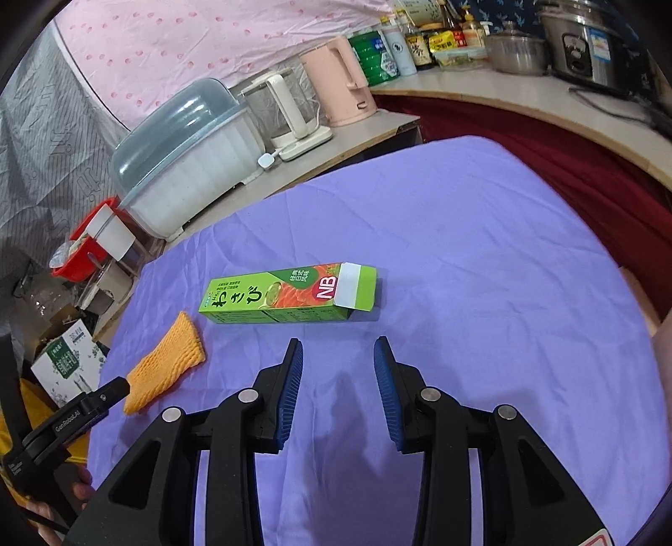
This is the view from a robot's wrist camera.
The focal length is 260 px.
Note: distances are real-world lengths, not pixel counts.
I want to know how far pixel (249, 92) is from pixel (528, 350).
68.3 centimetres
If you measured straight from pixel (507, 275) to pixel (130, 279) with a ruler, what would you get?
77.6 centimetres
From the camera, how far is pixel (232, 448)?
5.4 centimetres
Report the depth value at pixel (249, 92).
46.9 centimetres
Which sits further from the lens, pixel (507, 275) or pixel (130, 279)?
Pixel (130, 279)
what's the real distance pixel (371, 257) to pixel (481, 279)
9.3 centimetres
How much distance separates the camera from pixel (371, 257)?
22.1 centimetres
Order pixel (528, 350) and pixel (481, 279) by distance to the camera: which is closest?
Pixel (528, 350)
